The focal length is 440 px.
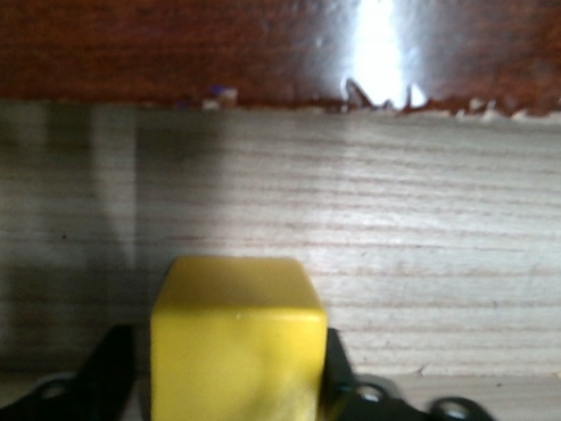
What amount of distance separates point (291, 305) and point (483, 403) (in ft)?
0.333

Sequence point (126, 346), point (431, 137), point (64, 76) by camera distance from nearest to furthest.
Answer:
point (64, 76) < point (126, 346) < point (431, 137)

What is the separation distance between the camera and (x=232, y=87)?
0.075m

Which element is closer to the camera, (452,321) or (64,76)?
(64,76)

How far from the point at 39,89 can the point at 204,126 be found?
0.298 feet

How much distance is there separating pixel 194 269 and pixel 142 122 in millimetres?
56

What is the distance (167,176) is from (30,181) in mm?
51

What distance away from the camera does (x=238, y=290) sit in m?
0.137

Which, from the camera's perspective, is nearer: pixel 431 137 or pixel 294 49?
pixel 294 49

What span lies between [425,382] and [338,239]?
0.232 feet

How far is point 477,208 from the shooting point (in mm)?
179

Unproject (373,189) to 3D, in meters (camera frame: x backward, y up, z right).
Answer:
(-0.172, 0.008, 0.036)

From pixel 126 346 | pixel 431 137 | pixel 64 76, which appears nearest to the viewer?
pixel 64 76

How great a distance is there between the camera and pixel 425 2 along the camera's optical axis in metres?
0.076

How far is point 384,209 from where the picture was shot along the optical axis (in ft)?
0.572

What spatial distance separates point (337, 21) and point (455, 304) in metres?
0.145

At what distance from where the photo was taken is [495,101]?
0.080m

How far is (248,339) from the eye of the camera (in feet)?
0.407

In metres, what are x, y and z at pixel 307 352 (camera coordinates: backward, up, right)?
(-0.127, -0.040, 0.008)

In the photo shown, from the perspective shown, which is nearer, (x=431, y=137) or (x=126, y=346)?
(x=126, y=346)

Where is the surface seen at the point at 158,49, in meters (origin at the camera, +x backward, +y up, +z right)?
(-0.072, 0.027, -0.021)

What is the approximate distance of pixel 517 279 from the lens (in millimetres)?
187

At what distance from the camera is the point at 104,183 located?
160 millimetres
